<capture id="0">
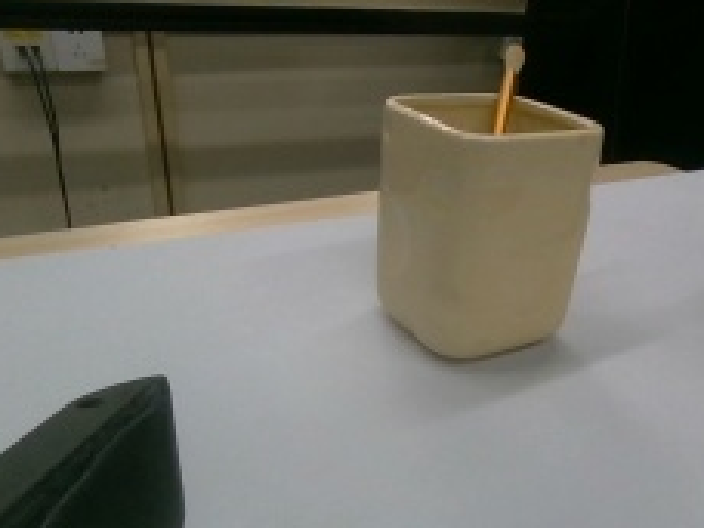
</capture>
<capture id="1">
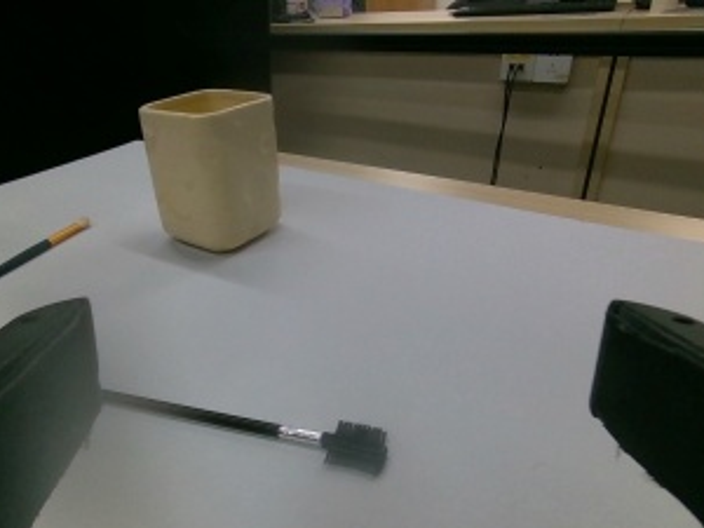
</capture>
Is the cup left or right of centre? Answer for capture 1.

Left.

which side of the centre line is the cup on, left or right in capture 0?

Right.

